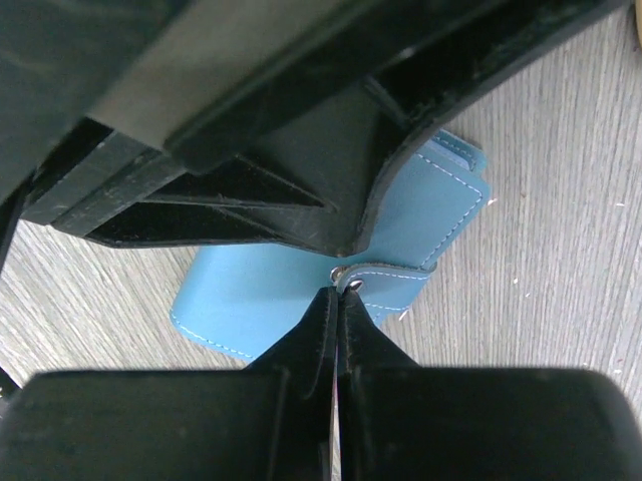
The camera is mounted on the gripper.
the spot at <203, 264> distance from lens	14.9cm.
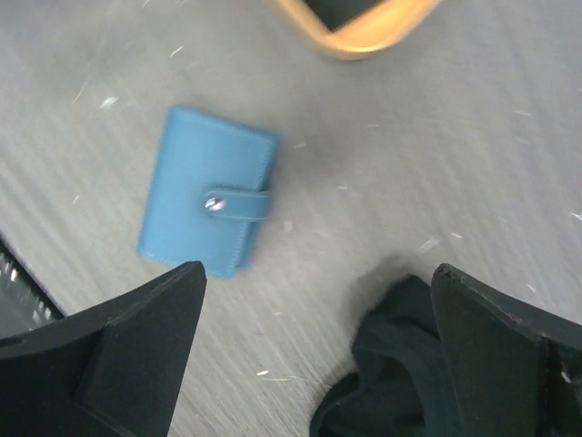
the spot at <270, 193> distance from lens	29.4cm.
